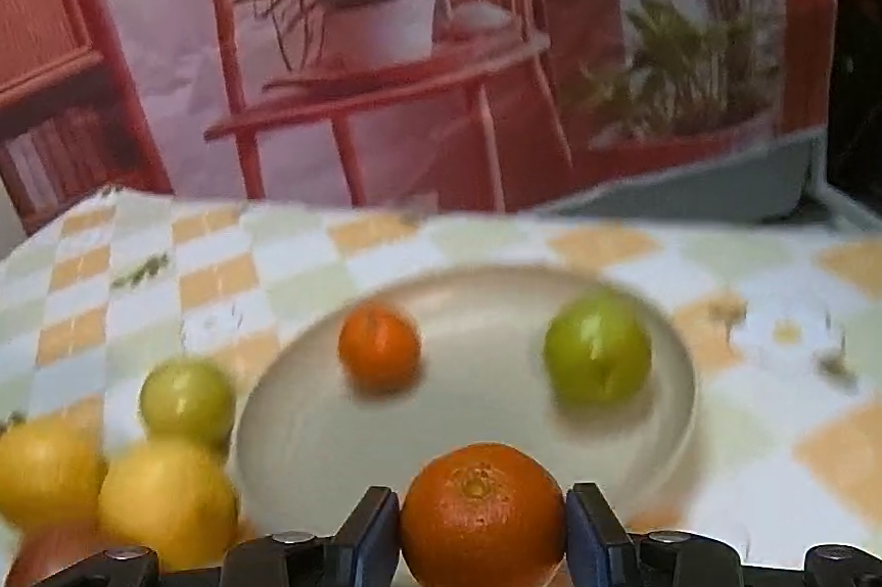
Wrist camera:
Of the orange located at (479, 530) and the beige plate, the one in front from the camera's view is the orange.
The span of the green fruit located at (599, 350) from edge to edge is 4.4 cm.
